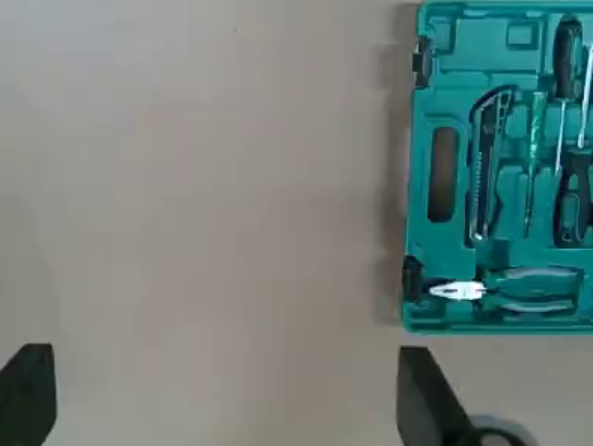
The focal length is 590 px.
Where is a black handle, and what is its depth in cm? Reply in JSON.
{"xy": [571, 214], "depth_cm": 60.9}
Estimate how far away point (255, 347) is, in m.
0.68
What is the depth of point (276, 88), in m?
0.62
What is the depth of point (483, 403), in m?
0.69
